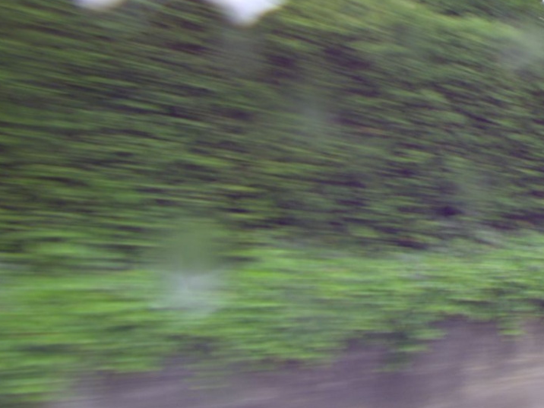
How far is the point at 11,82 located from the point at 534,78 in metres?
4.59

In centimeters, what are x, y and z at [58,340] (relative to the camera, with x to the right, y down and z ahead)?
(-104, 65, 393)

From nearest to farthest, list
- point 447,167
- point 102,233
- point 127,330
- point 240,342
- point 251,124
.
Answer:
point 127,330 → point 240,342 → point 102,233 → point 251,124 → point 447,167

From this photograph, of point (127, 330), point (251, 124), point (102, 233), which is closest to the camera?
point (127, 330)

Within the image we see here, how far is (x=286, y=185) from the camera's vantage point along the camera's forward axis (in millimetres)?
5378

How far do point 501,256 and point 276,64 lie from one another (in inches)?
92.1

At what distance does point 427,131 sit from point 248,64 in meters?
1.77

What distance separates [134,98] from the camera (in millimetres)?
4703

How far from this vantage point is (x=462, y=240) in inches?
248

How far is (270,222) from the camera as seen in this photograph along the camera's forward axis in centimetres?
563

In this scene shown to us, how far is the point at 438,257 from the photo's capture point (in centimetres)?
565

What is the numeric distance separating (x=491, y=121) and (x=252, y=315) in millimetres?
3247

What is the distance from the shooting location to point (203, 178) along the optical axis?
504cm

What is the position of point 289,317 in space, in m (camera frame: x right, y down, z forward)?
(0.12, 0.68, 4.68)

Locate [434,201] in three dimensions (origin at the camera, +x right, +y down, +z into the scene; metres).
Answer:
(1.44, -0.03, 6.52)

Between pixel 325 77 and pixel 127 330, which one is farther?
pixel 325 77

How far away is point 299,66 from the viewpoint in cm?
530

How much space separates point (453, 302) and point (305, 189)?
139 cm

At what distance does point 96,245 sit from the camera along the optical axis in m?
4.65

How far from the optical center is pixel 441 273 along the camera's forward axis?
5.36m

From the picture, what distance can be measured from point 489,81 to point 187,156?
2964 mm

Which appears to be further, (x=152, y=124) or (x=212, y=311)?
(x=152, y=124)
